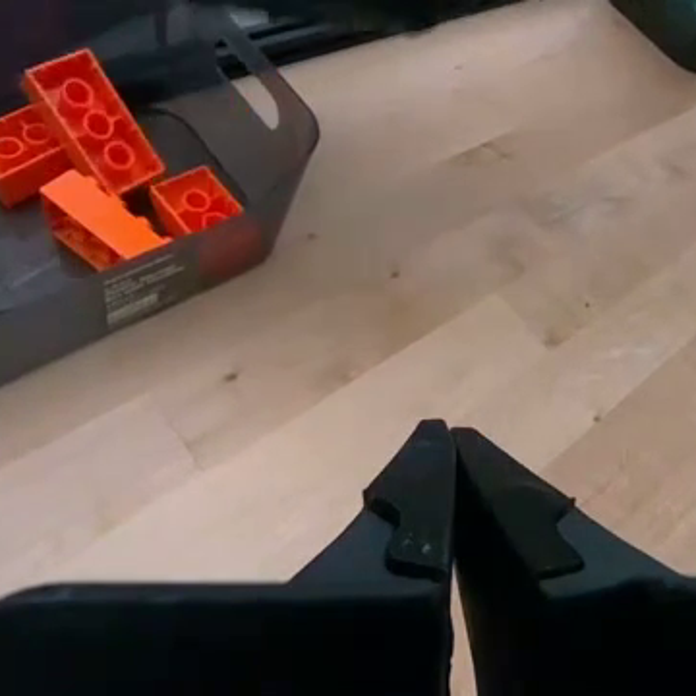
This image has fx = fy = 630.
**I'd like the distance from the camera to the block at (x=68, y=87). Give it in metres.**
Around 0.295 m

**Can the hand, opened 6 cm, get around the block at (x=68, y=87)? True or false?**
True

